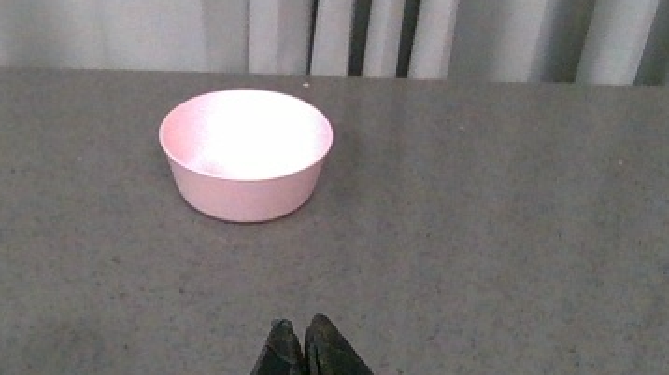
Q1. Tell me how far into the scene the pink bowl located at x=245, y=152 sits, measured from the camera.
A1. Approx. 564 mm.

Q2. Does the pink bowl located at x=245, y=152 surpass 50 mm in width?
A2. Yes.

